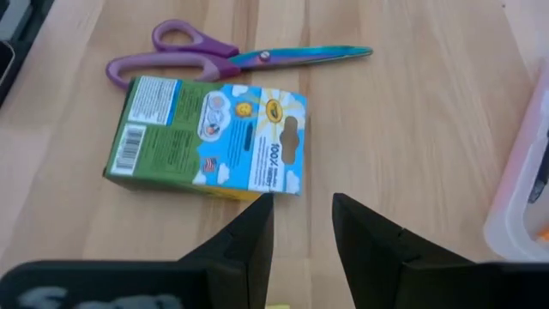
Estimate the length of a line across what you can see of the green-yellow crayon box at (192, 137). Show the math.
Actual size ≈ 11.5 cm
Edge pixels: (116, 130), (302, 147)
Size in the image = √((302 − 116)² + (147 − 130)²) = 187 px
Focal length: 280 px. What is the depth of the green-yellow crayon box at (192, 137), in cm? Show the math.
Distance = focal length × actual size ÷ size in the image = 280 × 11.5 ÷ 187 = 17.2 cm
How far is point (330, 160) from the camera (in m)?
0.198
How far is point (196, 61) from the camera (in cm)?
21.6
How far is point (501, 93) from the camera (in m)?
0.226
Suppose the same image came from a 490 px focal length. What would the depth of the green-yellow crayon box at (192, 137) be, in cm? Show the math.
Distance = focal length × actual size ÷ size in the image = 490 × 11.5 ÷ 187 = 30.1 cm
